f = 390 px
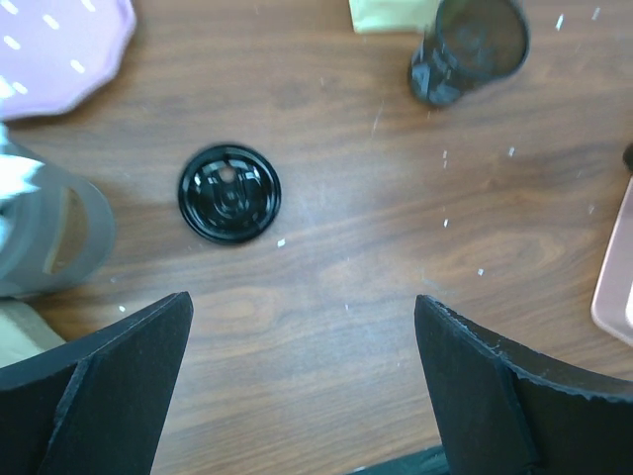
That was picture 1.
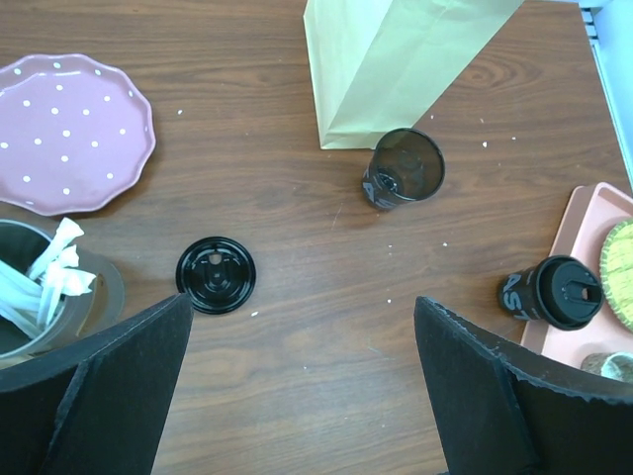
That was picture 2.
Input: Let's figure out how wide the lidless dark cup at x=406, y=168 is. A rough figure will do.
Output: 10 centimeters
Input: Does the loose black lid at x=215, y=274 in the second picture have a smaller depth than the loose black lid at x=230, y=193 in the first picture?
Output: No
